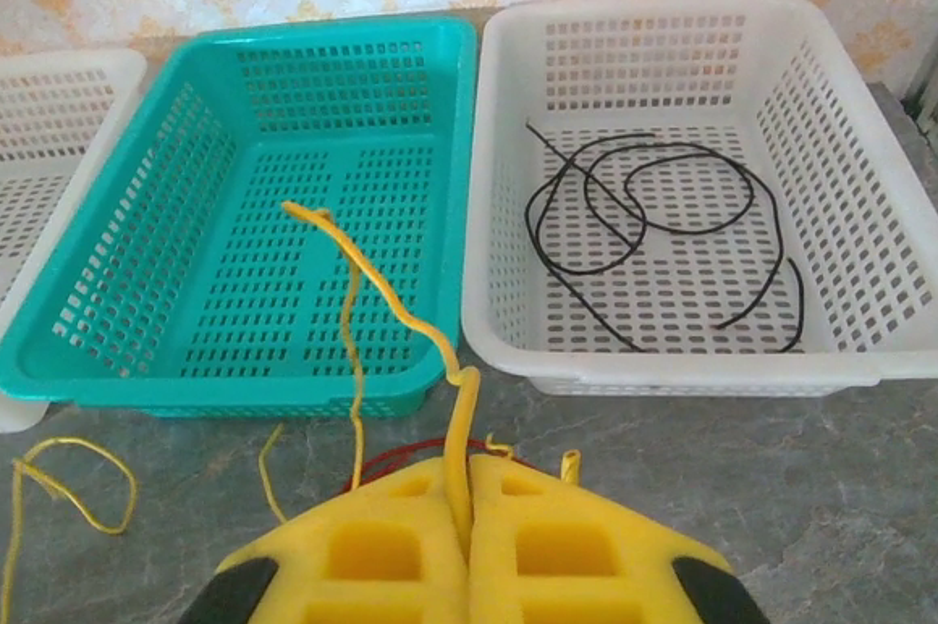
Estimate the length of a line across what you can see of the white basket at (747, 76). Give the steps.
Physical span ≈ 26.5 cm
Opposite edges: (471, 194), (924, 194)
Apparent span = 924 − 471 = 453 px
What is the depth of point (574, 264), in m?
0.479
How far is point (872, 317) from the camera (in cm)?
37.6
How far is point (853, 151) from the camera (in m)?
0.415
